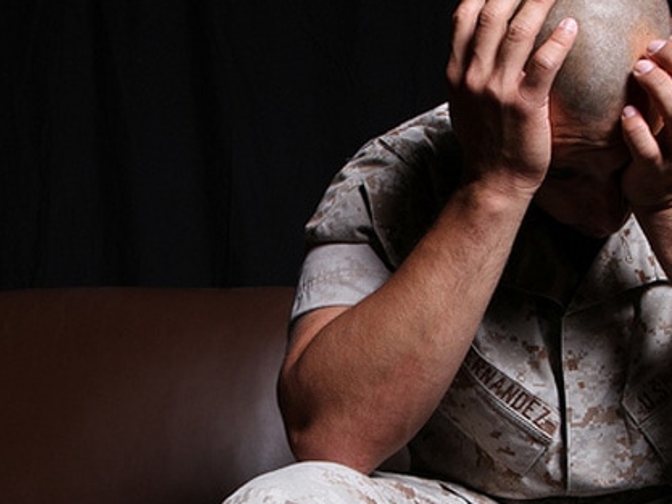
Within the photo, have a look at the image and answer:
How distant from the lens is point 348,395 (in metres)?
1.26

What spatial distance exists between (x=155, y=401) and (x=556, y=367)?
3.31 feet

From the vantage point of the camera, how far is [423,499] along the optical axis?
1273mm

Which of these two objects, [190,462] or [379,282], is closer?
[379,282]

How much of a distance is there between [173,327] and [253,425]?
9.2 inches

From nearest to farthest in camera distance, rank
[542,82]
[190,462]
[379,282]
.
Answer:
[542,82] < [379,282] < [190,462]

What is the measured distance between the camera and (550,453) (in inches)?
53.7

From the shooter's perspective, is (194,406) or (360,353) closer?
(360,353)

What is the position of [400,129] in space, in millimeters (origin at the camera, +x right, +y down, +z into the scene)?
(76, -144, 1531)

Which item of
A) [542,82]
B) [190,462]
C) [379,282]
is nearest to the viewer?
[542,82]

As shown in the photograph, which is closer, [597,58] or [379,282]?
[597,58]

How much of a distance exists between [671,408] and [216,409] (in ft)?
3.35

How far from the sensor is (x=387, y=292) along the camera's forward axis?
1.27 m

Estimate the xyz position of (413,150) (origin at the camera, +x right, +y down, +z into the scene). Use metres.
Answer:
(0.09, -0.12, 1.49)

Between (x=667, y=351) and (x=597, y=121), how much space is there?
31 cm

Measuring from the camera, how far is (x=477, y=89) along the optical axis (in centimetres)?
123

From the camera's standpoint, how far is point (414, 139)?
59.3 inches

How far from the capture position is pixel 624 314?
4.61ft

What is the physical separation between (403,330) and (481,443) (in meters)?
0.20

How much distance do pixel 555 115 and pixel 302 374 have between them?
1.16ft

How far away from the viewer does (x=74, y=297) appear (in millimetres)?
2351

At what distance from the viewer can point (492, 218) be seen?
1.26 metres

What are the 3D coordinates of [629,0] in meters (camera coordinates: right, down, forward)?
(0.27, -0.24, 1.22)
